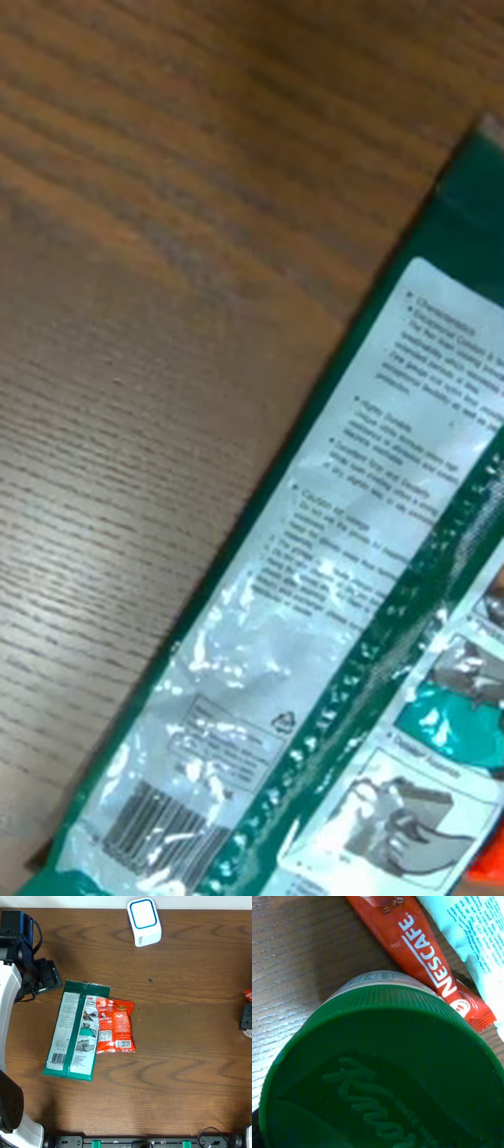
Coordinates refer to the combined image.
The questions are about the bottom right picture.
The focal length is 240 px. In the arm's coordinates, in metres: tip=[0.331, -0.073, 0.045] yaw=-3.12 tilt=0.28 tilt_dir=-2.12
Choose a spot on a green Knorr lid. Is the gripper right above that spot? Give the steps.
Green Knorr lid: at (386, 1075)
Spot straight below the gripper: (366, 1054)
Error right in the image ≈ -0.002 m
Error up in the image ≈ 0.024 m (as if seen from straight overhead; perspective puts the point's pixel below the landing spot)
Image right, in the arm's axes = (cos(yaw), sin(yaw)) = (cos(-3.12), sin(-3.12)) = (-1.000, -0.022)
Image up, in the arm's axes = (-sin(yaw), cos(yaw)) = (0.022, -1.000)
Move = error right × image right + error up × image up = -0.002 × (-1.000, -0.022) + 0.024 × (0.022, -1.000) = (0.003, -0.024) m
Target = tip + move = (0.331, -0.073) + (0.003, -0.024) = (0.334, -0.097) m
Distance to move = √(0.003² + (-0.024)²) = 0.024 m
Lined up (within 0.02 m)? 0.024 ≥ 0.02, so no
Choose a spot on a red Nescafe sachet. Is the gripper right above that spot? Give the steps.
Red Nescafe sachet: at (419, 949)
Spot straight below the gripper: (366, 1054)
Error right in the image ≈ 0.026 m
Error up in the image ≈ 0.062 m
Image right, in the arm's axes = (cos(yaw), sin(yaw)) = (cos(-3.12), sin(-3.12)) = (-1.000, -0.022)
Image up, in the arm's axes = (-sin(yaw), cos(yaw)) = (0.022, -1.000)
Move = error right × image right + error up × image up = 0.026 × (-1.000, -0.022) + 0.062 × (0.022, -1.000) = (-0.025, -0.063) m
Target = tip + move = (0.331, -0.073) + (-0.025, -0.063) = (0.306, -0.136) m
Distance to move = √((-0.025)² + (-0.063)²) = 0.068 m
Lined up (within 0.02 m)? 0.068 ≥ 0.02, so no
